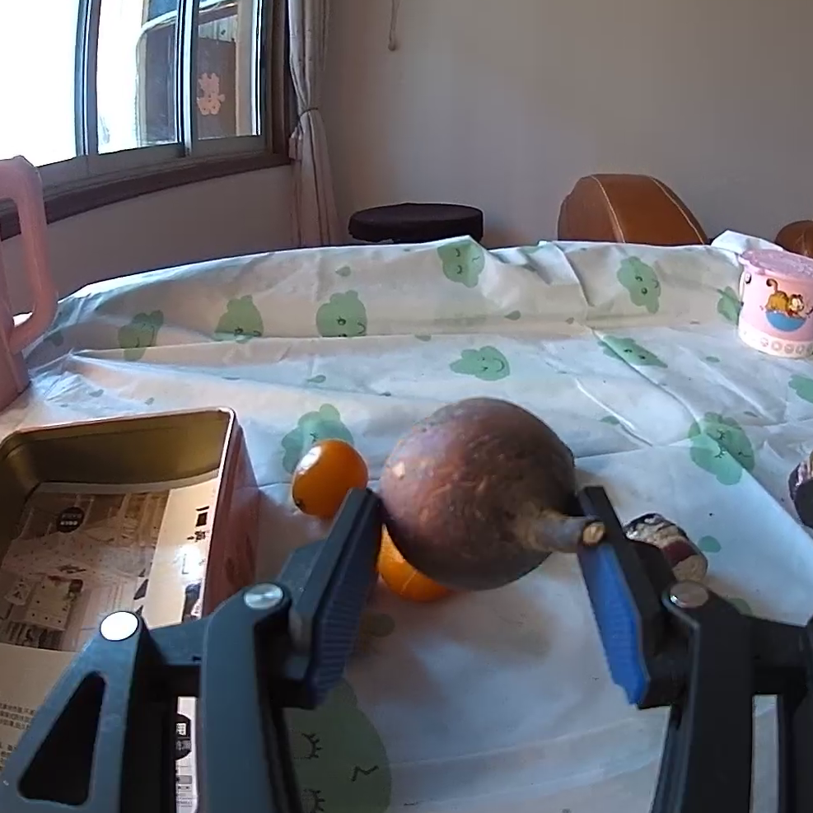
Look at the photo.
Q: If the wrist rolled 180 degrees so the camera is upside down, would the round brown fruit @ column 474, row 490 show up to the left or right of the pink cup @ column 781, row 289?
A: right
Q: Sorting items by how far they are from the camera, closest first, does the pink cup @ column 781, row 289 come after the round brown fruit @ column 474, row 490?
A: yes
Q: If the photo is trimmed a little at a time from the top, which of the pink cup @ column 781, row 289 or the round brown fruit @ column 474, row 490 gets cut off first?
A: the pink cup
Q: Turn the photo upside down with a half-turn. Is the pink cup @ column 781, row 289 then to the right or left of the round brown fruit @ column 474, row 490?
A: left
